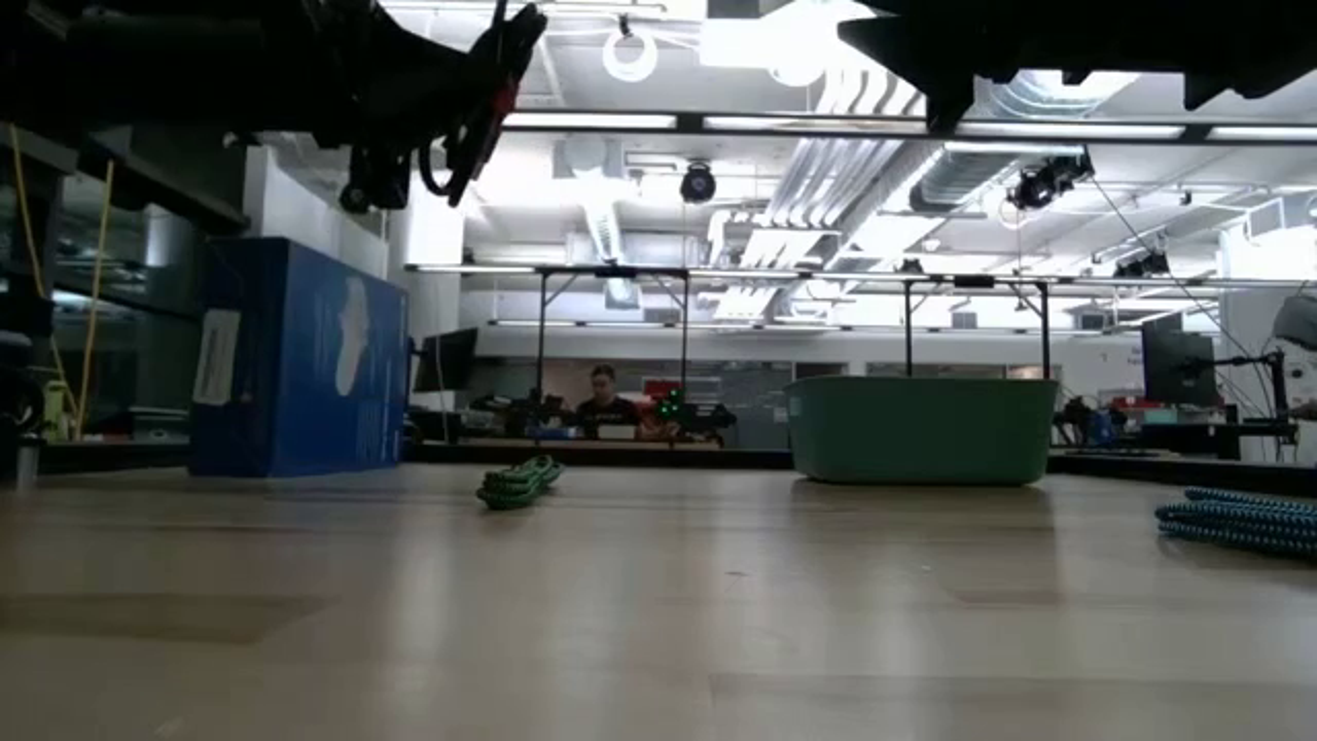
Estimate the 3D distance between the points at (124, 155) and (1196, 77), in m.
0.60
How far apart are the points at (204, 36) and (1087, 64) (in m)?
0.47
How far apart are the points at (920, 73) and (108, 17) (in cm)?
43.7
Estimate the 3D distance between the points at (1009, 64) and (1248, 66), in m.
0.12
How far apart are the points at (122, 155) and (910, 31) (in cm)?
45.3
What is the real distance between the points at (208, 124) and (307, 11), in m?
0.12
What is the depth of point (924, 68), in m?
0.41
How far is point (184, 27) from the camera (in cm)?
33.0
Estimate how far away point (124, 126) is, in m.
0.36
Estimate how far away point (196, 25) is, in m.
0.33
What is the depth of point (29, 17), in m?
0.34
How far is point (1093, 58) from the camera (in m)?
0.38
